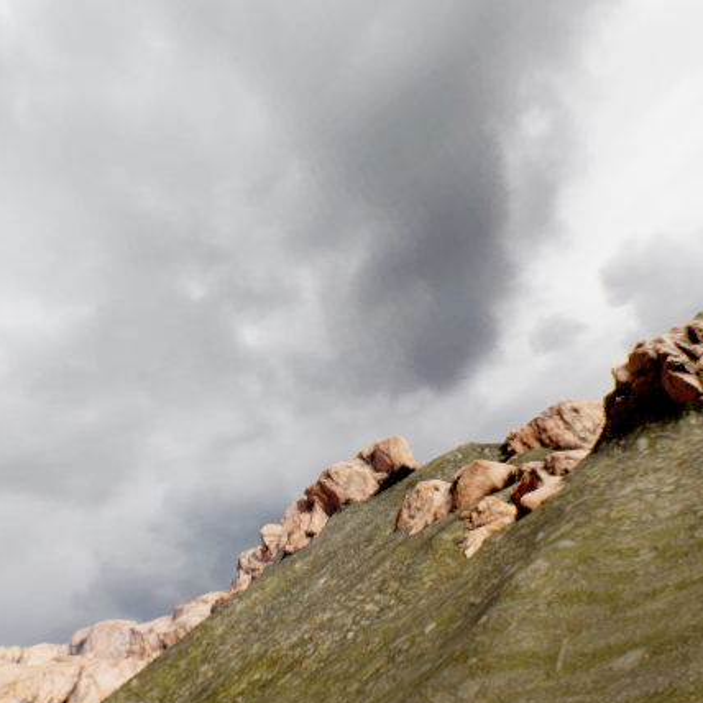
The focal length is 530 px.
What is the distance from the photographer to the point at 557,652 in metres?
13.6

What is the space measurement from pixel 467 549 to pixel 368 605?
10809mm

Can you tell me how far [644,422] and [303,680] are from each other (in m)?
28.0

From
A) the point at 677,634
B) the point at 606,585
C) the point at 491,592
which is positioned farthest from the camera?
the point at 491,592

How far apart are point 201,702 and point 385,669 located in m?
31.3

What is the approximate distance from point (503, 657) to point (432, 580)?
3513 centimetres

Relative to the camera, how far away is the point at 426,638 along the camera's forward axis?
2563cm

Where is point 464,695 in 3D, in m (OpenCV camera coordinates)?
(2.89, 8.96, 13.64)

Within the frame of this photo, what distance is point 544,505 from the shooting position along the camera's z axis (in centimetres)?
3219

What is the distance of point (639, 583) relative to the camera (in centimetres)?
1551

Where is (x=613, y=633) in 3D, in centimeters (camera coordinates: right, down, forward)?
(638, 693, 1302)

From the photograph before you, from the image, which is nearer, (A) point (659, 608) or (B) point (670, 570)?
(A) point (659, 608)

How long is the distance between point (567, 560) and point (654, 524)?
3475 mm

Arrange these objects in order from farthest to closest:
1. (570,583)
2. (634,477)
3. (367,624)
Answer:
(367,624), (634,477), (570,583)

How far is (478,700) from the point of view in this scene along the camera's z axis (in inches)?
512

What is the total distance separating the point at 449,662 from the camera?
1632cm

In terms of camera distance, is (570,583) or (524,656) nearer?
(524,656)

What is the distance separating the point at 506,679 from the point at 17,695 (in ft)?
282

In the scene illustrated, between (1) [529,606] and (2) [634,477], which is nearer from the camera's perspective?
(1) [529,606]

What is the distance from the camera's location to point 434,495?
78566 mm

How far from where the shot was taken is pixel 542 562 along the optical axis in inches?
786

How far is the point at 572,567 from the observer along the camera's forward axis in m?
18.6

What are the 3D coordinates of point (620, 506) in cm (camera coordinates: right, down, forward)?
(1157, 679, 2309)
